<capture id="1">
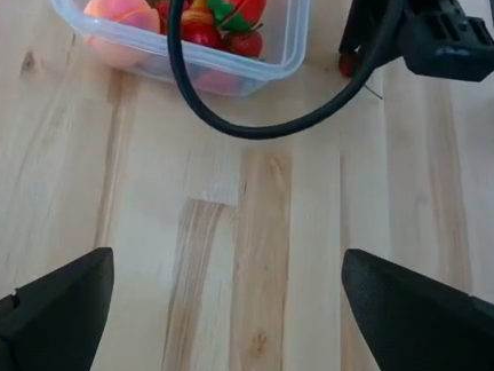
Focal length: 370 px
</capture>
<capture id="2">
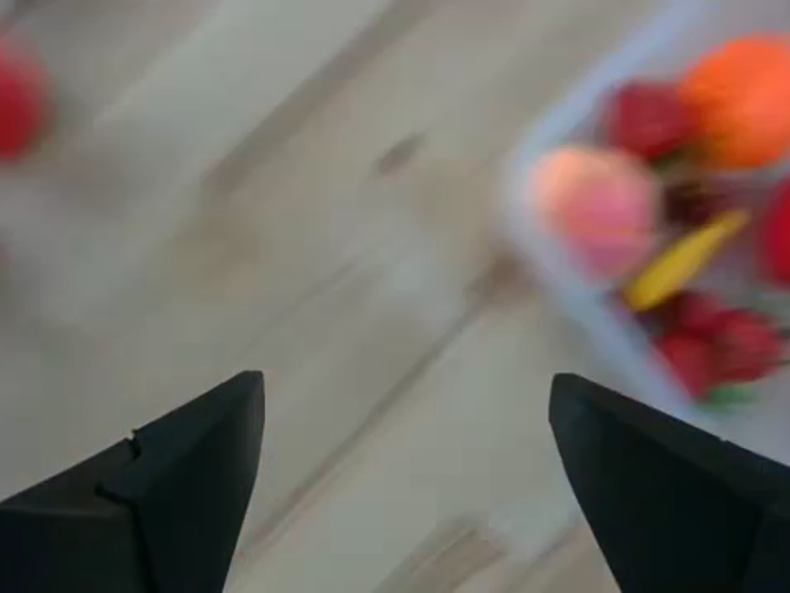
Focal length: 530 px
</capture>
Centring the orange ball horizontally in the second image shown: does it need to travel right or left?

left

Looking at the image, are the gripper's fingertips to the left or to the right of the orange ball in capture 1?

right

